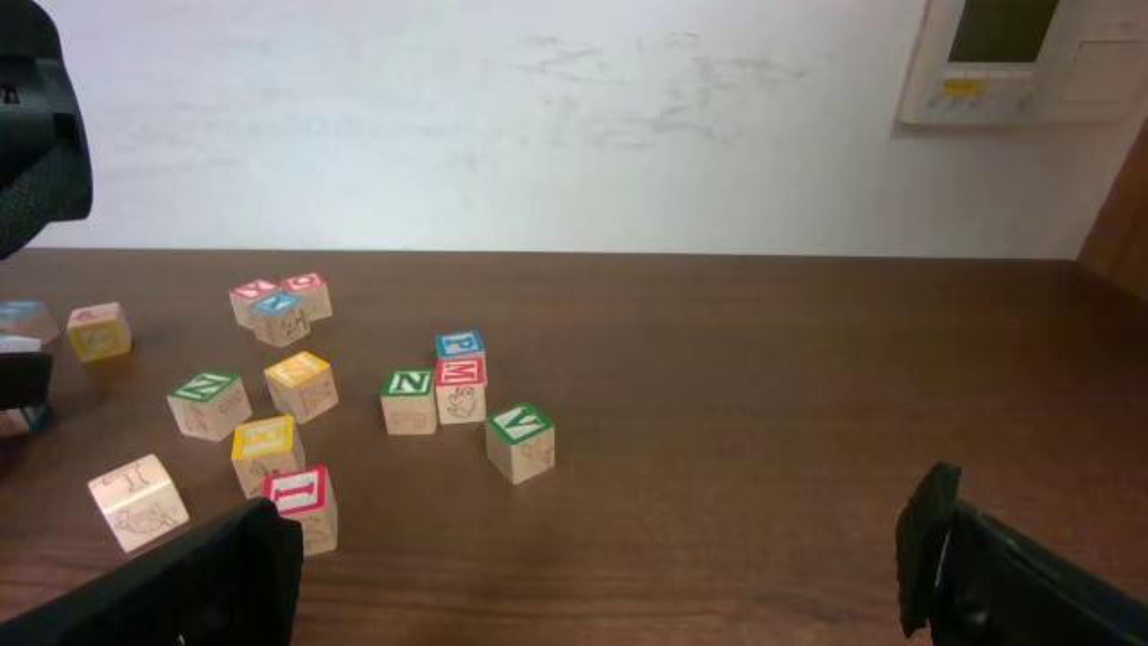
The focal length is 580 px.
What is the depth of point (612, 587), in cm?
27.6
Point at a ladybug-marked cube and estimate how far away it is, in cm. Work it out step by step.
Position in the image: (208, 402)
Endpoints: (197, 374), (224, 437)
Span in pixels = √((224 - 197)² + (437 - 374)²) = 69 px
Real span ≈ 4.3 cm
Distance from the camera = focal length · real span / span in pixels = 580 · 4.3 / 69 = 36.1 cm
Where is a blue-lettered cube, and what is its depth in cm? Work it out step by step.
Position in the image: (280, 323)
Endpoints: (253, 328), (304, 311)
Span in pixels = √((304 - 253)² + (328 - 311)²) = 54 px
Real span ≈ 4.2 cm
Distance from the camera = focal length · real span / span in pixels = 580 · 4.2 / 54 = 45.1 cm
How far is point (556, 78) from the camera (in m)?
0.545
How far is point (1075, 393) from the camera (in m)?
0.423
